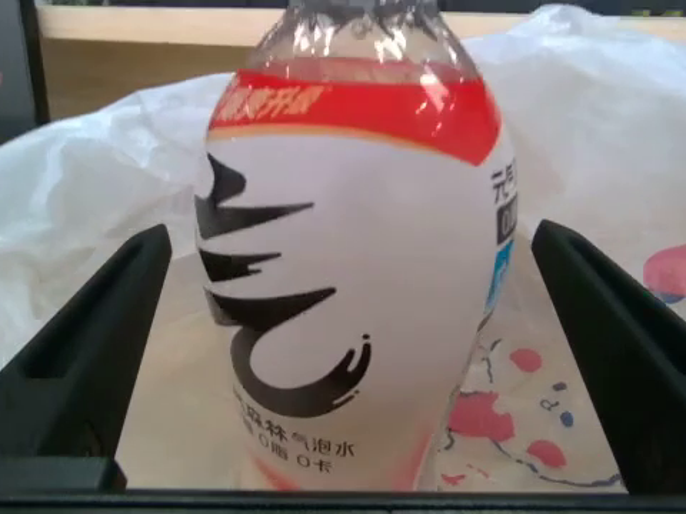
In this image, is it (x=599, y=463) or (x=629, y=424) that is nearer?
(x=629, y=424)

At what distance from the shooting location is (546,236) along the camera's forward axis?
12.4 centimetres

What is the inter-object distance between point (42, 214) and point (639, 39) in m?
0.196

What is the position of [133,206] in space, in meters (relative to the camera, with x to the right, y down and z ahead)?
(-0.074, -0.018, 0.161)

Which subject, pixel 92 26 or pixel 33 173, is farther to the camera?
pixel 92 26

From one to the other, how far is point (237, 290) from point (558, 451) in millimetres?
204

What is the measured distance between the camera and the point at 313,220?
0.238ft

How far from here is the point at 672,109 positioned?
0.149 m

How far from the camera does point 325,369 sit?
0.273 ft

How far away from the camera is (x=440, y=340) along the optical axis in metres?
0.085

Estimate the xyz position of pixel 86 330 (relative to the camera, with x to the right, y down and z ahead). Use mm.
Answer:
(-48, 14, 85)

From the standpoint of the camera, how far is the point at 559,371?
0.262m

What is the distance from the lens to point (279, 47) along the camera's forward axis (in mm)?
79

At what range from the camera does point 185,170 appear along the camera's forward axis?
0.171 m

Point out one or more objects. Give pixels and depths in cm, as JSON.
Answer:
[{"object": "bag", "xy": [23, 214], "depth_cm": 13.3}, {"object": "bottle", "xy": [352, 286], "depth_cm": 7.5}]

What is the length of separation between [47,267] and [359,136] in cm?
11.0

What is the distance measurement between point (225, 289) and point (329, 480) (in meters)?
0.052

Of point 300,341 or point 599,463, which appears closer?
point 300,341
